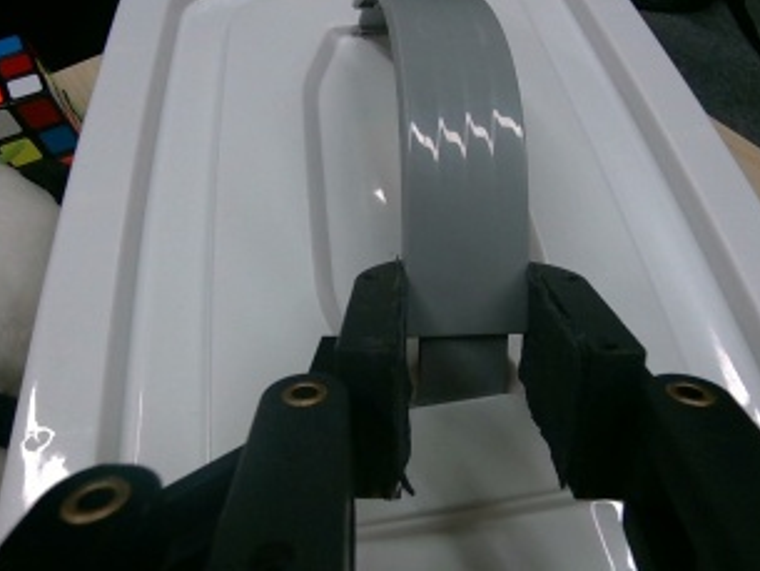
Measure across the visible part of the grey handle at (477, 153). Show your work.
True size: about 2.5 cm
Endpoints: (403, 165), (524, 146)
Apparent size = sqrt((524 - 403)^2 + (165 - 146)^2) = 122 px
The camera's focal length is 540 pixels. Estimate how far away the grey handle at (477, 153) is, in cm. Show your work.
Depth = focal length * true size / apparent size = 540 * 2.5 / 122 = 11.1 cm
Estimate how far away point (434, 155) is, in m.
0.105
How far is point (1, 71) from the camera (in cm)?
27.2
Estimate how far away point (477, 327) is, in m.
0.105
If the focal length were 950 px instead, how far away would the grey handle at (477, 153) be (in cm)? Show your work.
Depth = focal length * true size / apparent size = 950 * 2.5 / 122 = 19.5 cm
